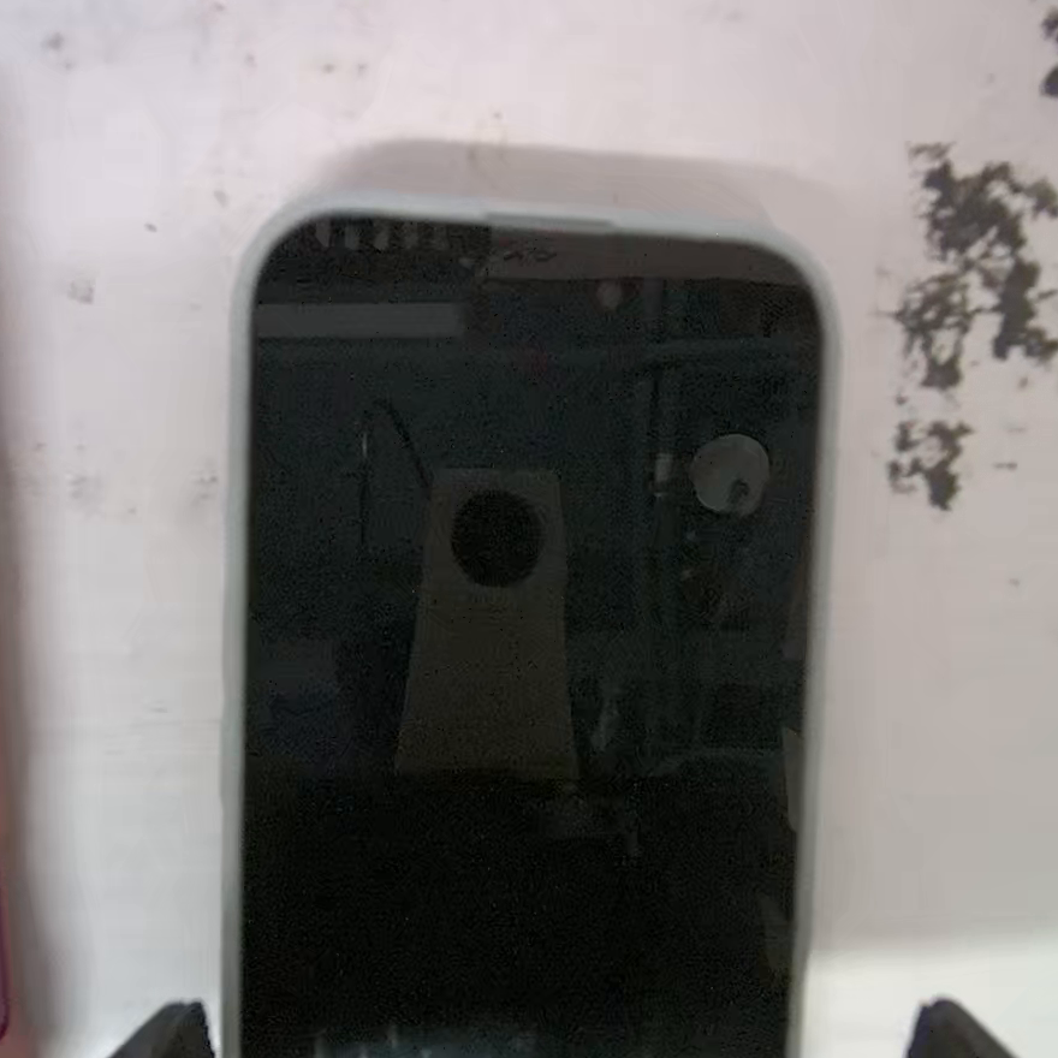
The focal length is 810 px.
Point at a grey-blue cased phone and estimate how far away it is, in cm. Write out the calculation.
Position in the image: (525, 620)
Opposite edges: (239, 757), (799, 777)
Span in the image = √((799 − 239)² + (777 − 757)²) = 560 px
True span ≈ 7.1 cm
Depth = focal length × true span / span in the image = 810 × 7.1 / 560 = 10.3 cm
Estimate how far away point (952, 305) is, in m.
0.116
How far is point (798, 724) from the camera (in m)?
0.106
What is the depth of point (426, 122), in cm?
10.7
